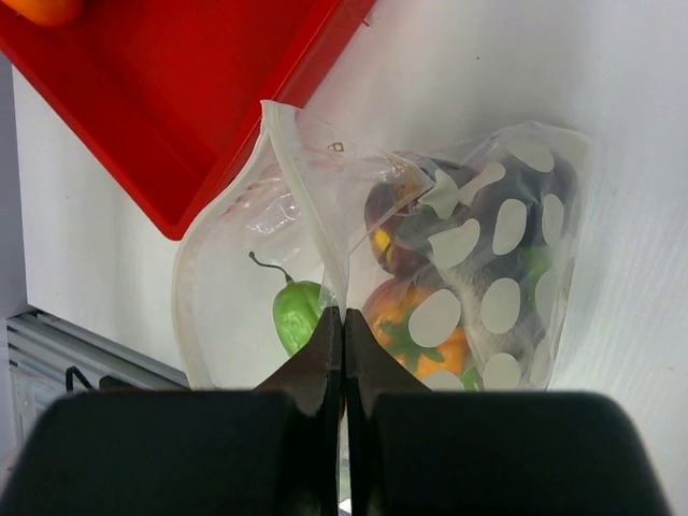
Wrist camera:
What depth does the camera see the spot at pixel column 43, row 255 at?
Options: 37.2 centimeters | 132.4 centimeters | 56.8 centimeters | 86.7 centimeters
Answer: 56.8 centimeters
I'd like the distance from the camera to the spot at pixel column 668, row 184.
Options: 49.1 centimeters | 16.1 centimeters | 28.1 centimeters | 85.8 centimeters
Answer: 28.1 centimeters
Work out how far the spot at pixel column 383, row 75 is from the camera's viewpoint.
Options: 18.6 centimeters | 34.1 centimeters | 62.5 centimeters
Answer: 34.1 centimeters
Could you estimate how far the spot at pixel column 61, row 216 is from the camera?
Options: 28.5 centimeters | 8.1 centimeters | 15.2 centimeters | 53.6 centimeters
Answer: 53.6 centimeters
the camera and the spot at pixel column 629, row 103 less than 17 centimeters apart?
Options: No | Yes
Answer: No
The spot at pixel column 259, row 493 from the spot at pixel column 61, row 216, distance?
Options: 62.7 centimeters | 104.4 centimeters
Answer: 62.7 centimeters
